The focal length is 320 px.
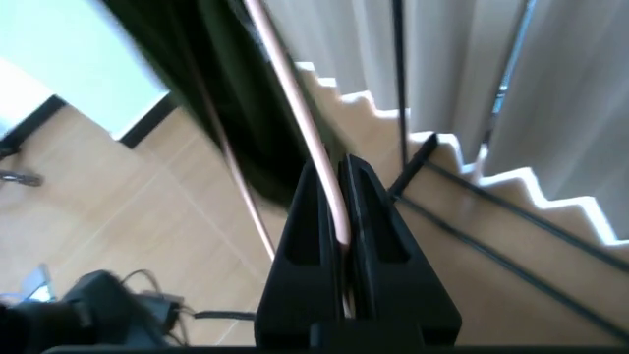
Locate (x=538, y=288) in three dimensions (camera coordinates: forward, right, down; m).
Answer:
(0.878, 0.621, 0.305)

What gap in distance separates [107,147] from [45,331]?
159.8 centimetres

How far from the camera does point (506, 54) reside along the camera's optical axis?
69.2 cm

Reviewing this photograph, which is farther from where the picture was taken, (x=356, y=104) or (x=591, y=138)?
(x=356, y=104)

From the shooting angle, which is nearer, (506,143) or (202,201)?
(506,143)

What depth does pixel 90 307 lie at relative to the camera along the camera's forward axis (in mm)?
400

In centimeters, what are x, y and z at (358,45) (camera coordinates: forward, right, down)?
(100.2, 14.0, -41.7)

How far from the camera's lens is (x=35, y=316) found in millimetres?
342

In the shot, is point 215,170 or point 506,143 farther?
point 215,170

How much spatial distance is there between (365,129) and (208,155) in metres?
0.70

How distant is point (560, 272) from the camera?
87.8 centimetres

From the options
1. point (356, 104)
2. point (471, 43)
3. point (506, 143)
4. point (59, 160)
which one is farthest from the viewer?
point (59, 160)

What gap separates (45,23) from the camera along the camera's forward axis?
4.078 feet

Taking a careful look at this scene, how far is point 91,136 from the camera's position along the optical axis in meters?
1.76

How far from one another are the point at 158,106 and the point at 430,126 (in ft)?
4.41

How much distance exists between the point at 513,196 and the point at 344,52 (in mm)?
704

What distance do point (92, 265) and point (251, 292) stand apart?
81.3cm

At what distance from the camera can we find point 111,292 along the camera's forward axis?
41.1 cm

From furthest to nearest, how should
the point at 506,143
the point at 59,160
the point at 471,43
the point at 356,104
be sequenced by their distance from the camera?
the point at 59,160 > the point at 356,104 > the point at 506,143 > the point at 471,43

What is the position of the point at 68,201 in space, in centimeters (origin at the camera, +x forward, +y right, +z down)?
(161.8, -125.7, 11.6)

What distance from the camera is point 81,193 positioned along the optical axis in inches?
63.45

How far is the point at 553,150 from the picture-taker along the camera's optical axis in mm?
854

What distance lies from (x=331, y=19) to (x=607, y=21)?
2.065 feet
